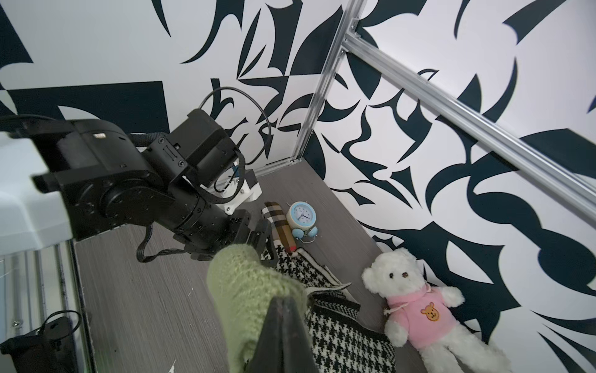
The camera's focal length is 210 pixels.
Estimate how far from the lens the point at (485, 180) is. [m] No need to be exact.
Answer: Approx. 0.45 m
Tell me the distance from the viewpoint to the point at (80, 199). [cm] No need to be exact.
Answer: Approx. 14 cm
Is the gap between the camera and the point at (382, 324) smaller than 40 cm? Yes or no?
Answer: No
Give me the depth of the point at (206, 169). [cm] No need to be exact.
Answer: Approx. 23 cm
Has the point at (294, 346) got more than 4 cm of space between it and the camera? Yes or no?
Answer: Yes
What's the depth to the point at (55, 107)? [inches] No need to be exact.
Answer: Approx. 14 in
